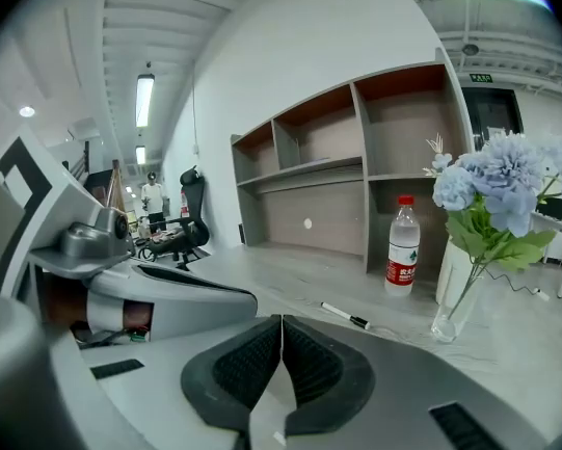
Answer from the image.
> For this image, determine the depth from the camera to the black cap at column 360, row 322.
242 millimeters
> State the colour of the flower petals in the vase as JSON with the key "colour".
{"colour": "light blue"}
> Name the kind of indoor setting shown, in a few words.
An office or workshop-like room
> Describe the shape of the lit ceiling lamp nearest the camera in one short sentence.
It is a long, narrow rectangle.
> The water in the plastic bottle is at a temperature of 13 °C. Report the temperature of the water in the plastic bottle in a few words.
13 °C
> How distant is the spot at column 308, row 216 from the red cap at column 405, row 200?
449 millimeters
